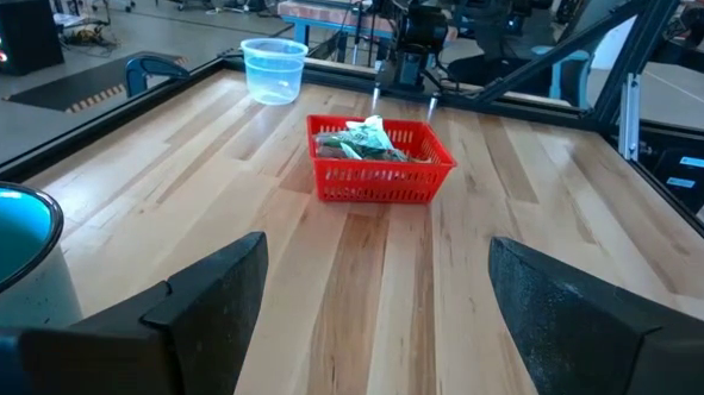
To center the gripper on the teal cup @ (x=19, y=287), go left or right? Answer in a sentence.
Relative to my fingers, the teal cup @ (x=19, y=287) is on my left.
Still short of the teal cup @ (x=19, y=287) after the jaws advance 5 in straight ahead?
no
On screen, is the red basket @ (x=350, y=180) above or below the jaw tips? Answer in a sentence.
The red basket @ (x=350, y=180) appears above the jaw tips in the 2D image.
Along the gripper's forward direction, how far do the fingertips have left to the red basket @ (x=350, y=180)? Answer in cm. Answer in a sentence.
The approach-axis offset between the TCP and the red basket @ (x=350, y=180) is 28.0 cm.
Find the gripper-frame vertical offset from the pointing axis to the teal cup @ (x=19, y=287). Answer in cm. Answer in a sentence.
The gripper's vertical error to the teal cup @ (x=19, y=287), expressed in its own frame, is 4.5 cm down.
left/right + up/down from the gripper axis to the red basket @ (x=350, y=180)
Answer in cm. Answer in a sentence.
The in-plane displacement from the gripper axis to the red basket @ (x=350, y=180) amounts to 1.0 cm left and 7.1 cm down.
